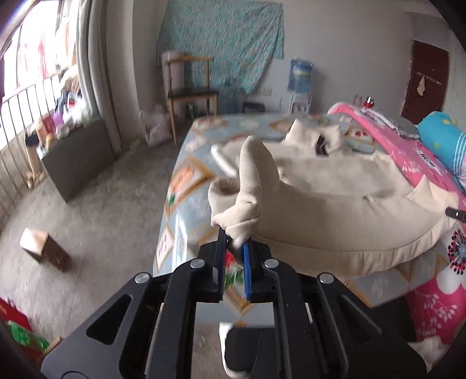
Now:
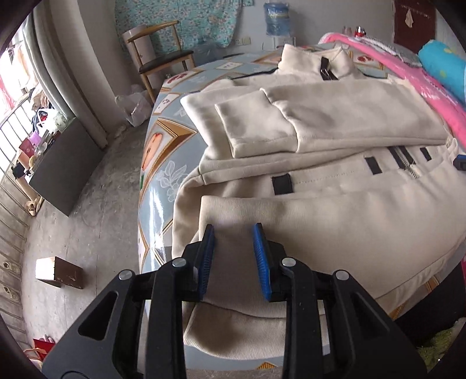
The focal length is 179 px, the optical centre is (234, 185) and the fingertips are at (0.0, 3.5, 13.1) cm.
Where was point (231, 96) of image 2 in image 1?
[247, 157]
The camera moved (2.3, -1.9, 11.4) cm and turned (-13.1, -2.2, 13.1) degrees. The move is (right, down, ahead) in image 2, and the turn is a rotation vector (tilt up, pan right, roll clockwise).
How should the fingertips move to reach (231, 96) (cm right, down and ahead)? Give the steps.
Match in image 1: (247, 157)
Lens distortion: too large to triangulate
Estimated depth ≈ 24.2 cm
Right of the camera ≈ -0.4 cm
Down from the camera ≈ -13.1 cm
Offset = (right, down, depth) − fingertips = (-0.4, -13.1, 24.2) − (0.0, 3.5, 13.1) = (-0.4, -16.6, 11.1) cm
Between the fingers? no
